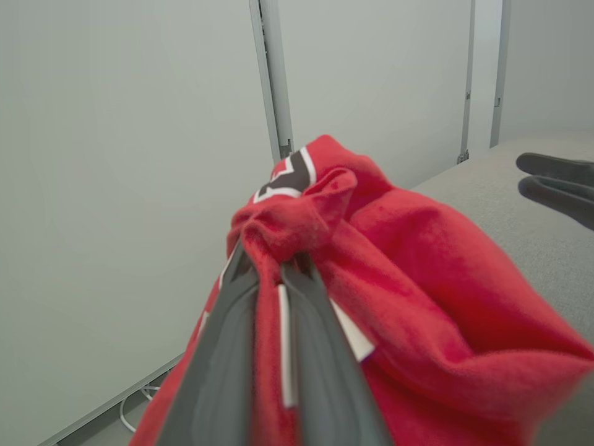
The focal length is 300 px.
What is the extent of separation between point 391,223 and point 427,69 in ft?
3.93

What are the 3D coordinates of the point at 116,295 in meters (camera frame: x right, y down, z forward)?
(-0.367, 0.149, 0.597)

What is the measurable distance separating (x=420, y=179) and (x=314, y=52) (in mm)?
703

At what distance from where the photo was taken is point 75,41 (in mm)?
452

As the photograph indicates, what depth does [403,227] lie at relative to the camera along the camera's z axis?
0.323 ft

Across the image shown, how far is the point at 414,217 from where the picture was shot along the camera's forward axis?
0.323 ft

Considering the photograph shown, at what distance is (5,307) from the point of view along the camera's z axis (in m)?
0.47

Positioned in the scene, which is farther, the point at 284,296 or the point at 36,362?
the point at 36,362

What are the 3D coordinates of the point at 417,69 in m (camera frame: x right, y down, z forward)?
(0.417, -0.530, 1.038)

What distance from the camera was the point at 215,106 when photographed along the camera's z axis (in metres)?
0.64

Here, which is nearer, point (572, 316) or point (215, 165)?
point (572, 316)

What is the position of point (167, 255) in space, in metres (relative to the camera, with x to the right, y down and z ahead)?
(-0.284, 0.072, 0.650)

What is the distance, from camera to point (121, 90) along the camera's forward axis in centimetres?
51.4

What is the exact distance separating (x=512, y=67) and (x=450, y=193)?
31.96 inches

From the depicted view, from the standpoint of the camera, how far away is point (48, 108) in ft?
1.48

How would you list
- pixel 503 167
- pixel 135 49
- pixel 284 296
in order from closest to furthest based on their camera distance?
pixel 284 296 → pixel 135 49 → pixel 503 167

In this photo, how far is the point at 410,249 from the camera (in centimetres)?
9.7

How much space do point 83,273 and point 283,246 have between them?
2.032 ft

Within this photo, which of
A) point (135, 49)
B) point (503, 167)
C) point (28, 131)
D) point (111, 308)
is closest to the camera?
point (28, 131)

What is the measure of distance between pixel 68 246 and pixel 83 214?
6.3 centimetres

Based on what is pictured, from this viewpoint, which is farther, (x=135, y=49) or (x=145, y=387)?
(x=145, y=387)

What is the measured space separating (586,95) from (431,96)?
1.577 feet

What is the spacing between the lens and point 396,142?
107.9cm
